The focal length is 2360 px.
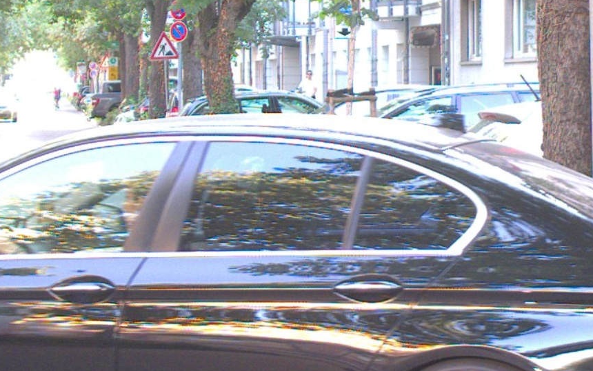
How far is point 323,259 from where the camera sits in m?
8.72

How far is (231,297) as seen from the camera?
7.77 metres

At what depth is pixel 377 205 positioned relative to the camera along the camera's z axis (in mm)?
7701

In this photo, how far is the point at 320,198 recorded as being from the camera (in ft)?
29.1

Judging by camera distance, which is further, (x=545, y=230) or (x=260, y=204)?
(x=260, y=204)

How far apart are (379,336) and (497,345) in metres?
0.40

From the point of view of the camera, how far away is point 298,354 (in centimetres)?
764

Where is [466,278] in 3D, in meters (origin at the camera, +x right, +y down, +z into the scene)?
(0.55, 0.30, 7.64)

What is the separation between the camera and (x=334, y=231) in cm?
876

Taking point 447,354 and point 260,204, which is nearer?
point 447,354

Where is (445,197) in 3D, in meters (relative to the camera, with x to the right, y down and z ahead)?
(0.49, 0.04, 7.74)

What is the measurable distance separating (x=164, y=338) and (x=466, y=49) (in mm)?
44752

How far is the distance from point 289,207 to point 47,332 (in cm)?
131

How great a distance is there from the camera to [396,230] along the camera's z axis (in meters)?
7.75

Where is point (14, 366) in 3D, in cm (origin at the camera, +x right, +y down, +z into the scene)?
(-95, 61, 801)

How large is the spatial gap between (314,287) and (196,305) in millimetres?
400

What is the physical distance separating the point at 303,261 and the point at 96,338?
1629 mm

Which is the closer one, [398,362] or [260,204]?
[398,362]

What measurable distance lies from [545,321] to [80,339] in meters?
1.53

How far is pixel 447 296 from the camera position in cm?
761

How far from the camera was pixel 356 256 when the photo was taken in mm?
9260
